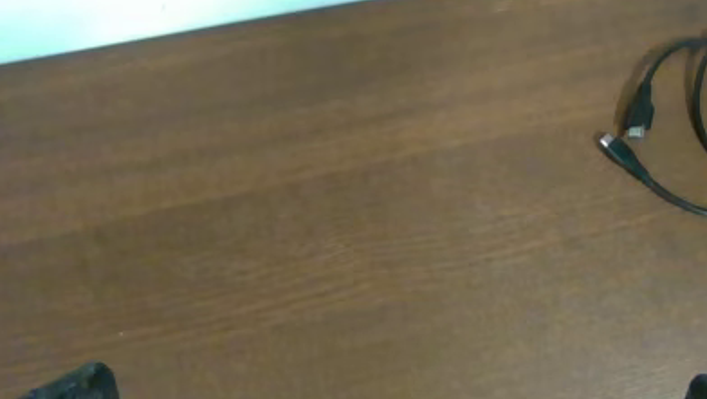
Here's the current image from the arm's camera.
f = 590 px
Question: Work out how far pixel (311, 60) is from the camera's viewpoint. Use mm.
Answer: 489mm.

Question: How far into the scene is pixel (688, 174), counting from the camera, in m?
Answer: Pixel (688, 174) sits about 0.454m away.

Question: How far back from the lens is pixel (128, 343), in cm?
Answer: 42.4cm or so.

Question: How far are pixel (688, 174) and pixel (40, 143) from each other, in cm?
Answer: I get 51.2cm.

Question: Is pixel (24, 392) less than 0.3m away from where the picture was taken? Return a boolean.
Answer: False

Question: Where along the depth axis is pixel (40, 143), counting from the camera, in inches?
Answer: 18.5in.

